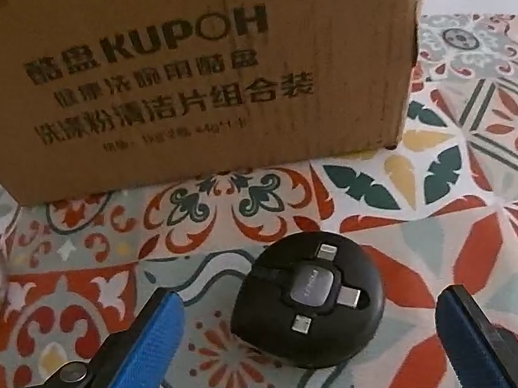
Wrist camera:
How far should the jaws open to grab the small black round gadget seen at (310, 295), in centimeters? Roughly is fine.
5 cm.
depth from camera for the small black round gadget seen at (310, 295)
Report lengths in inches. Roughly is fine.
5 in.
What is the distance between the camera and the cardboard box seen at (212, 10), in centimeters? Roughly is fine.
13 cm.
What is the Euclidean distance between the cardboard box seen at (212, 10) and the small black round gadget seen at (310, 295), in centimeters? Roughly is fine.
11 cm.
